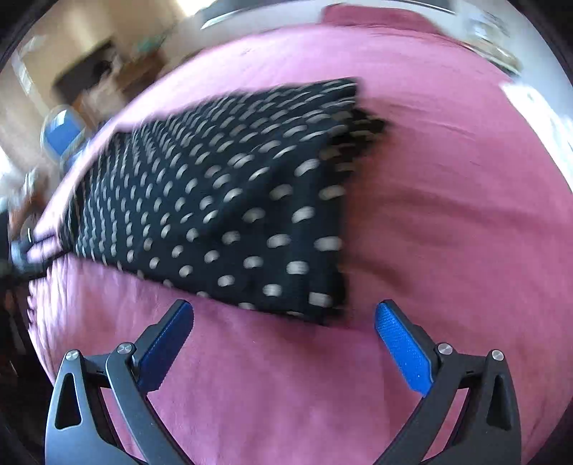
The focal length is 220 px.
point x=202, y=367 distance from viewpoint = 4 in
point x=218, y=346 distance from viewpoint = 5 in
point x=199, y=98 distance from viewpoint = 12 in
